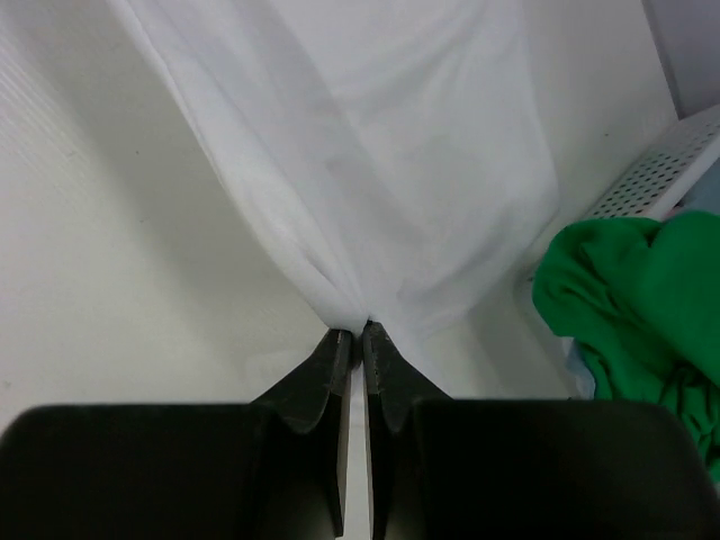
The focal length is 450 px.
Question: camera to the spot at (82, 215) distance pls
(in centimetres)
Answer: 27.2 centimetres

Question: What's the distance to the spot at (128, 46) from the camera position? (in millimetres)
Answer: 266 millimetres

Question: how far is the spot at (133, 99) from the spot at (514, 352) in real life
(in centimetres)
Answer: 37.7 centimetres

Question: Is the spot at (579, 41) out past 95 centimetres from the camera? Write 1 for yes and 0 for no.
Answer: 0

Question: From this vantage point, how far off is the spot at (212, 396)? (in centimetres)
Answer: 32.1 centimetres

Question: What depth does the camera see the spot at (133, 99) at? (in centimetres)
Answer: 27.2 centimetres

